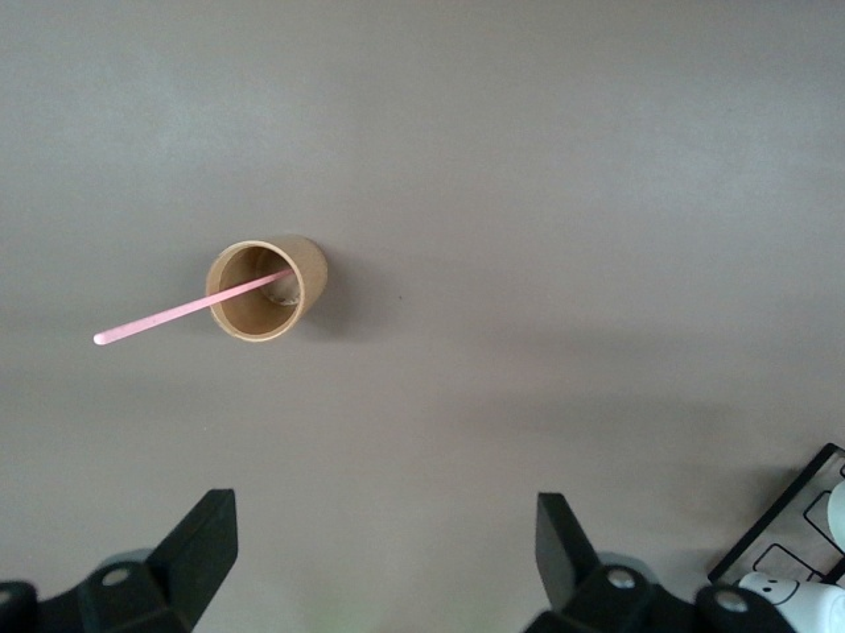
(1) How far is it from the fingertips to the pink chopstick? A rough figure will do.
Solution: About 244 mm.
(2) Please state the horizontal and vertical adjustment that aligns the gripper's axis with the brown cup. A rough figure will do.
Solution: You'd go 139 mm to the left and 26 mm up.
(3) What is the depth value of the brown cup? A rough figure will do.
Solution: Estimated at 470 mm.
